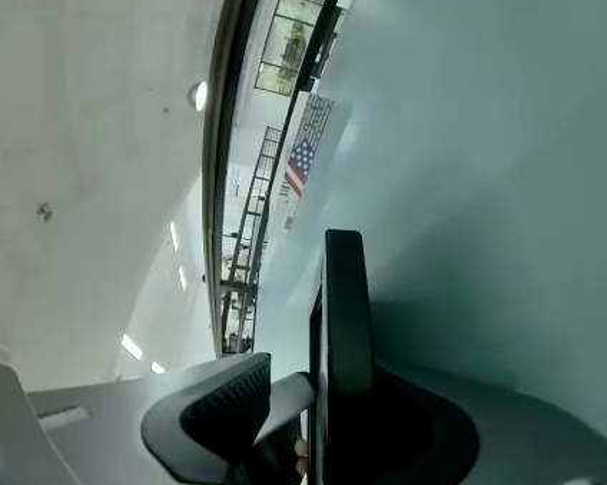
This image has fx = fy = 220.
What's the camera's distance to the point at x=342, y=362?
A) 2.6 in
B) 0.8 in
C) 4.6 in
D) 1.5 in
A

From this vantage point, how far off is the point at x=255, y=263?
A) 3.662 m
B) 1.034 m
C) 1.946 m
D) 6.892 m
B

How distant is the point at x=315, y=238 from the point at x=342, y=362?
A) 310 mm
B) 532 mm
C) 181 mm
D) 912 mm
C

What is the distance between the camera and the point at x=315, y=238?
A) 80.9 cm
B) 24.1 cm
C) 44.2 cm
B

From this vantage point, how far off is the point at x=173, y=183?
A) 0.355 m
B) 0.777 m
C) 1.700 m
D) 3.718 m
D

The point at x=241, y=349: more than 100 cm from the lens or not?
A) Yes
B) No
A

